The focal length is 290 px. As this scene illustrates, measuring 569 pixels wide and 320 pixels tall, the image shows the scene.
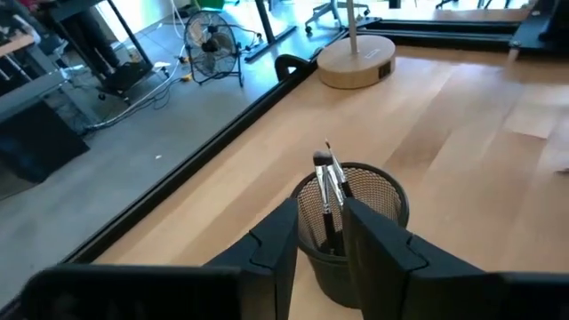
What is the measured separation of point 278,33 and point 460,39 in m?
3.181

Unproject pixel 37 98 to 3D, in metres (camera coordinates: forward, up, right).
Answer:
(2.385, 0.539, -2.085)

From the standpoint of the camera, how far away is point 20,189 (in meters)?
2.446

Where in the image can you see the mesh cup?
(378, 209)

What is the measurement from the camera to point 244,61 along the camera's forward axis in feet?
10.148

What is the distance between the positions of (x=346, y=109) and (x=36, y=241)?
237.6cm

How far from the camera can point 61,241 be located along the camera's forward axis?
73.03 inches

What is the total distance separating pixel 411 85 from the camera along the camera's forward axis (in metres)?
0.473

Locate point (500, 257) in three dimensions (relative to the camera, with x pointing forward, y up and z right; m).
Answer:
(0.258, -0.086, 0.192)

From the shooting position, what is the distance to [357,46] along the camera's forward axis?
54.8cm

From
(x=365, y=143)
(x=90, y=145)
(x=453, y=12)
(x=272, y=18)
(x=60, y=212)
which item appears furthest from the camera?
(x=272, y=18)

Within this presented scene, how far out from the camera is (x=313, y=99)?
521mm

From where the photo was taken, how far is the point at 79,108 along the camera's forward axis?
109.94 inches

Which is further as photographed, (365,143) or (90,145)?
(90,145)

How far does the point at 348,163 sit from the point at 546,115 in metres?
0.301

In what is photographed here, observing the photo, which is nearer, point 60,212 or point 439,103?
point 439,103

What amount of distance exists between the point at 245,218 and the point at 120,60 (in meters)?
3.637

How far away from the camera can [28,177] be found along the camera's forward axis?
2.420 metres
